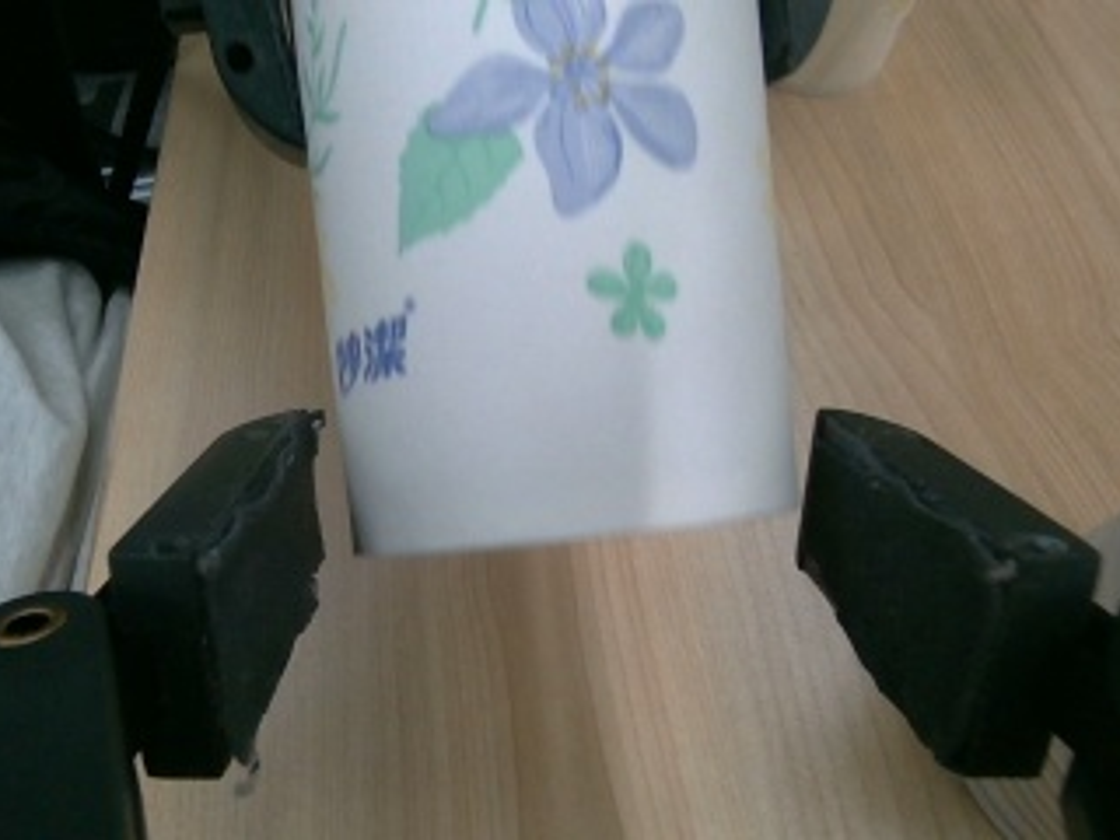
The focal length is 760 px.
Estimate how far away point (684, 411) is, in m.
0.100
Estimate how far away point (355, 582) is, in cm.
20.6
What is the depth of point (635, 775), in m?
0.176
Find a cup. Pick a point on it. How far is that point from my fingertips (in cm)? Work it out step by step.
Where the fingertips would meet: at (559, 463), depth ≈ 11.2 cm
Cup: at (540, 131), depth ≈ 9.7 cm
Ahead = object depth - fingertip depth = 9.7 - 11.2 = -1.5 cm
Right of the fingertips ≈ -0.3 cm
Down from the fingertips ≈ -4.3 cm
Straight-line distance = √(ahead² + right² + down²) = √((-1.5)² + (-0.3)² + (-4.3)²) = 4.6 cm
